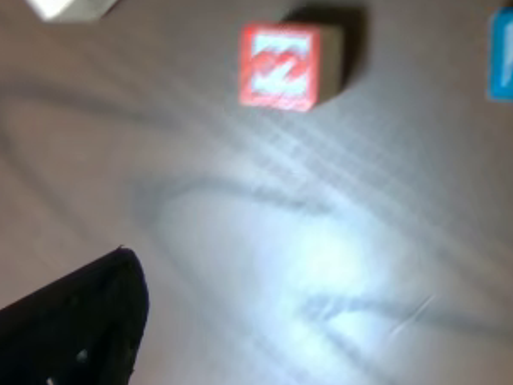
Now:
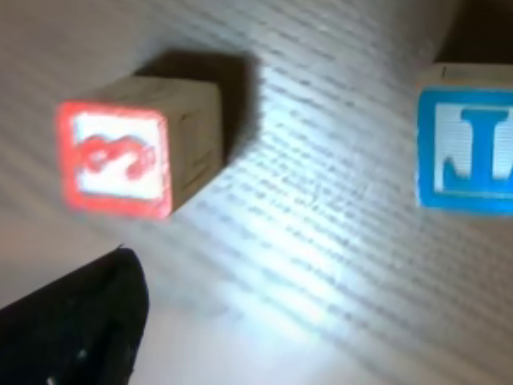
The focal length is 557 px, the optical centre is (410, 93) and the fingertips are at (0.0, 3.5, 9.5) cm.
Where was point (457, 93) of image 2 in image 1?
out of view
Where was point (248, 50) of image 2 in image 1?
[366, 4]
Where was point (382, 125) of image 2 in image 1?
[460, 57]
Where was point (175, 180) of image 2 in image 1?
[317, 84]
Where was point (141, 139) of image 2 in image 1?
[298, 51]
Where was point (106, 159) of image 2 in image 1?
[273, 66]
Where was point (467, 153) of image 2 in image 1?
out of view
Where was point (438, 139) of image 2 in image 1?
[506, 48]
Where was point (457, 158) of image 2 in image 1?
out of view
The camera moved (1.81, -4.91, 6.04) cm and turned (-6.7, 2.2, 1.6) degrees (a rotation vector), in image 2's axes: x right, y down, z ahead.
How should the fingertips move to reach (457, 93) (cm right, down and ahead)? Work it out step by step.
Same point in image 1: out of view, so can't triangulate
Depth ≈ 12.5 cm
Right of the camera = (x − centre x) × depth / focal length = (457 − 410) × 12.5 / 557 = 1.1 cm
Down from the camera = (y − centre y) × depth / focal length = (93 − 93) × 12.5 / 557 = 0.0 cm
Offset = (right, down, depth) − fingertips = (1.1, 0.0, 12.5) − (0.0, 3.5, 9.5) = (1.1, -3.5, 3.0) cm
Between the fingers? no
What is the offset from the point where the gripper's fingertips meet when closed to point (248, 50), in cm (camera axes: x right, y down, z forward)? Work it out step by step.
Same point in image 1: (366, 4)
Lens distortion: small
Without the rotation = (366, 4) rotated by (6.7, -2.2, -1.6) degrees = (339, -63)
Disparity in y = -63 − 50 = -113 px
Pixels from centre = -63 − 93 = -156 px
Depth = (focal length × move down − pixels from centre × move ahead) / disparity = (557 × (-4.91) − (-156) × 6.04) / (-113) = (-2734.87 − (-942.24)) / (-113) = -1792.63 / (-113) = 15.9 cm
Right of the camera = (x − centre x) × depth / focal length = (248 − 410) × 15.9 / 557 = -4.6 cm
Down from the camera = (y − centre y) × depth / focal length = (50 − 93) × 15.9 / 557 = -1.2 cm
Offset = (right, down, depth) − fingertips = (-4.6, -1.2, 15.9) − (0.0, 3.5, 9.5) = (-4.6, -4.7, 6.4) cm
Between the fingers? no
